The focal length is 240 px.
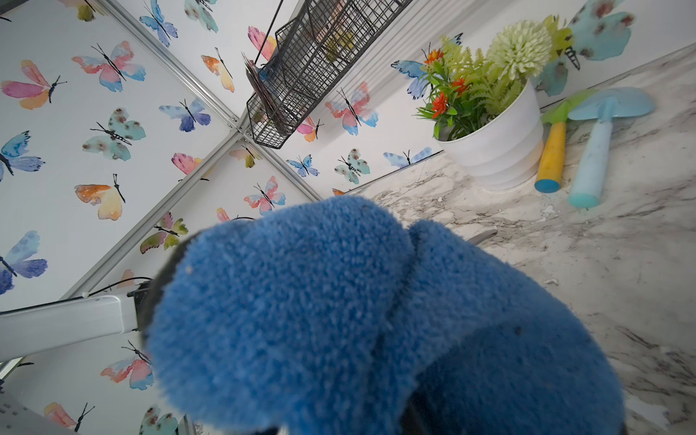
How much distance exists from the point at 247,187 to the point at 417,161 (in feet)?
1.96

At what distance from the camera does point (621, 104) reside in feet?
0.93

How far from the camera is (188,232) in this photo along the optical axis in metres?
0.76

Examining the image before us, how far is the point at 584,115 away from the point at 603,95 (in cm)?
3.9

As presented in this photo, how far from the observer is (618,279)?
21.3cm

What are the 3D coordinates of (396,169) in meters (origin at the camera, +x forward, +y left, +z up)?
(0.722, -0.140, 0.128)

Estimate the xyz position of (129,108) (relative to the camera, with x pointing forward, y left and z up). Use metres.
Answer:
(0.716, 0.651, 0.295)

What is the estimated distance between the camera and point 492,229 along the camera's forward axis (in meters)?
0.34

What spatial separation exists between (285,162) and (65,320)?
717 millimetres

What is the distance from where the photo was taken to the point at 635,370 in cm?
17.7

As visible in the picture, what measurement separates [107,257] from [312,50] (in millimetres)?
678

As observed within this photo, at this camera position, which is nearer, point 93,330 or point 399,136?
point 93,330

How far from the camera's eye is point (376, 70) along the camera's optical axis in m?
0.54

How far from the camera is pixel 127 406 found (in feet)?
2.01

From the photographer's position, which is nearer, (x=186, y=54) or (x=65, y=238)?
(x=65, y=238)

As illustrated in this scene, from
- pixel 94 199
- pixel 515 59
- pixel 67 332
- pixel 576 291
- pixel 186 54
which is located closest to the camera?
pixel 576 291

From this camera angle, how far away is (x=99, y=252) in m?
0.63

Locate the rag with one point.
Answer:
(339, 320)
